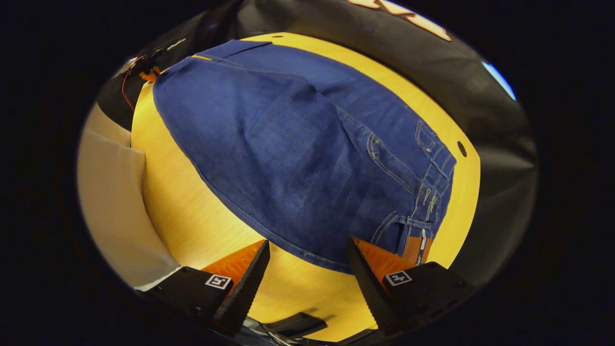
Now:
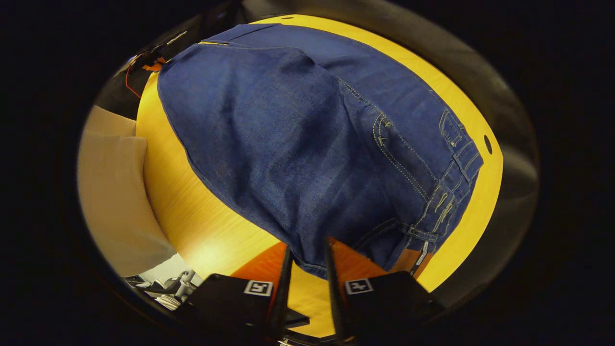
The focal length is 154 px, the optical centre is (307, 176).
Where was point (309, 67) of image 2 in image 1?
[312, 94]
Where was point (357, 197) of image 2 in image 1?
[363, 197]
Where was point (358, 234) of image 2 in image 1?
[369, 227]
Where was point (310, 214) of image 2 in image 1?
[326, 218]
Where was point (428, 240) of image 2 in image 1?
[424, 227]
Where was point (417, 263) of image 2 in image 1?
[421, 248]
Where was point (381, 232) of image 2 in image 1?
[386, 224]
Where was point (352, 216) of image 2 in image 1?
[362, 213]
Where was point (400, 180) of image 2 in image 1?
[392, 182]
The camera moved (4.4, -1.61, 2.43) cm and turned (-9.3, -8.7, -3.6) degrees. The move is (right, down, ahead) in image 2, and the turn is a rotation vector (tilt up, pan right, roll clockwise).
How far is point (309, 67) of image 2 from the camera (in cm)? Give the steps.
Match in image 1: (312, 94)
Lens distortion: too large to triangulate
Estimated depth ≈ 15.3 cm
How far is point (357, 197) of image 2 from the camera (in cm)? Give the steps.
Match in image 1: (363, 197)
Lens distortion: small
With the camera's turn undone = (363, 197) rotated by (9.3, 8.7, 3.6) degrees = (390, 177)
Disparity in x = 390 − 357 = 33 px
Pixels from centre = 390 − 307 = 83 px
Depth = (focal length × move right − pixels from centre × move ahead) / disparity = (154 × 4.4 − 83 × 2.43) / 33 = (677.6 − 201.69) / 33 = 475.91 / 33 = 14.4 cm
